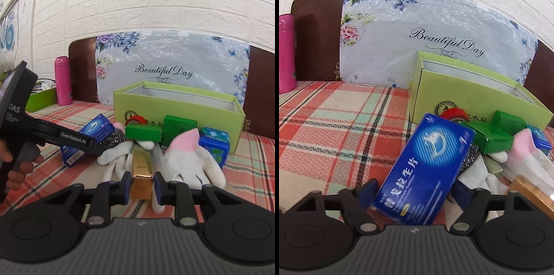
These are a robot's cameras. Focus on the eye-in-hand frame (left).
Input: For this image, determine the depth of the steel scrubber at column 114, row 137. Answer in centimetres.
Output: The steel scrubber at column 114, row 137 sits about 27.2 centimetres away.
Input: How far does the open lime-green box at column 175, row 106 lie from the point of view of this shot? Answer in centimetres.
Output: It's about 28.1 centimetres away.
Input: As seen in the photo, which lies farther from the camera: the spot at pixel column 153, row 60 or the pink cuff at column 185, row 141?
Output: The spot at pixel column 153, row 60 is the more distant one.
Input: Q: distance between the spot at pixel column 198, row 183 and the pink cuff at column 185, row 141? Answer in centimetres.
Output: About 8.1 centimetres apart.
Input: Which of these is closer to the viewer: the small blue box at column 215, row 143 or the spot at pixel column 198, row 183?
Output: That would be the spot at pixel column 198, row 183.
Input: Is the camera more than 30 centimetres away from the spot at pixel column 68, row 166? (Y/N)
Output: N
